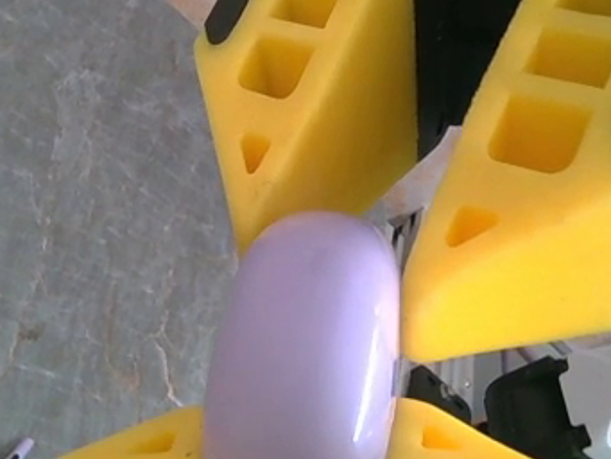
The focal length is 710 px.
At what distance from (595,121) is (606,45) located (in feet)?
0.040

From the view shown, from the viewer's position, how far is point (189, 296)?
471mm

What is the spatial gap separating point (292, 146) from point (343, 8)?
25 millimetres

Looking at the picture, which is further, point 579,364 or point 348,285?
point 579,364

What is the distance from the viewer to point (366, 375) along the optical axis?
7.1 cm

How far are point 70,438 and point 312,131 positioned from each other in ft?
1.030

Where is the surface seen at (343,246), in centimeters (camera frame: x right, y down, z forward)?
(0.4, 0.2, 7.6)

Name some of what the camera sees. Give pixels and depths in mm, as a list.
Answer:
- closed lilac charging case (307,381): 69 mm

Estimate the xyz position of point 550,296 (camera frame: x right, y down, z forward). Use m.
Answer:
(0.032, 0.009, 0.093)

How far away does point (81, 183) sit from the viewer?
0.452m

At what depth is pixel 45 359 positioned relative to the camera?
1.235 feet

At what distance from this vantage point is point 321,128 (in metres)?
0.105

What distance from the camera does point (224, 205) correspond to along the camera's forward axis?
54.3cm

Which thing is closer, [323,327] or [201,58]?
[323,327]

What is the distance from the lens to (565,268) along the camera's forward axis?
0.293 ft

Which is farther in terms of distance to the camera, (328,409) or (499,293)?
(499,293)

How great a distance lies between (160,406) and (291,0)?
0.349m

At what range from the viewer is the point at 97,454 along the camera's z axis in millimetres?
76
